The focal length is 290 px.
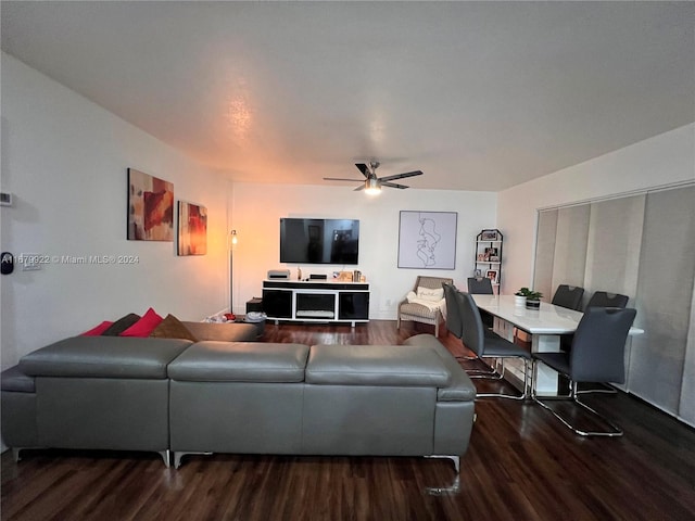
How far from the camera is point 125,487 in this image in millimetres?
1574

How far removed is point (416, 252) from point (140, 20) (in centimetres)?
485

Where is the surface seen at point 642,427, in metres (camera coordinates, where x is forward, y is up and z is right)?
(2.36, -1.34, 2.37)

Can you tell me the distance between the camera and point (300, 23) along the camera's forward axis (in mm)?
1458

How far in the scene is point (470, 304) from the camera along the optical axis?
2.68 m

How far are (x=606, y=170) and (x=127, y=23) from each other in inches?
171

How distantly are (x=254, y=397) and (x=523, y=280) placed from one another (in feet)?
14.8

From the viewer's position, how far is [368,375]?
1.62 metres

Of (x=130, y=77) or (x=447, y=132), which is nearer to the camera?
(x=130, y=77)

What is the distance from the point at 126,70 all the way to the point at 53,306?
5.72 ft

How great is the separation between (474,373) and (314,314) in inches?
108

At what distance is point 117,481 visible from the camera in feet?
5.30

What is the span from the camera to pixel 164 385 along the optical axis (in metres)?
1.61

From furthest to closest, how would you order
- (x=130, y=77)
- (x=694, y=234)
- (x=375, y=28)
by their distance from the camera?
(x=694, y=234) > (x=130, y=77) > (x=375, y=28)

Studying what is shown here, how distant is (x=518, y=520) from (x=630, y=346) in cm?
252

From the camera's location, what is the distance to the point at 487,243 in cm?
554

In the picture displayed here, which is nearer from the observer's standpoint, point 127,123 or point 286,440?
point 286,440

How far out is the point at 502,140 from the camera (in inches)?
116

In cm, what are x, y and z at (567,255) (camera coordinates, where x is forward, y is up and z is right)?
(379, 6, 284)

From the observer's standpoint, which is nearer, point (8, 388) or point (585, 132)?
point (8, 388)

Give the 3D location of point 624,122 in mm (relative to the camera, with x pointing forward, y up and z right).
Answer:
(2447, 1156, 2316)

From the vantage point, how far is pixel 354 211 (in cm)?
552

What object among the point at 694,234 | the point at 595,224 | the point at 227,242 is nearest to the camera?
the point at 694,234
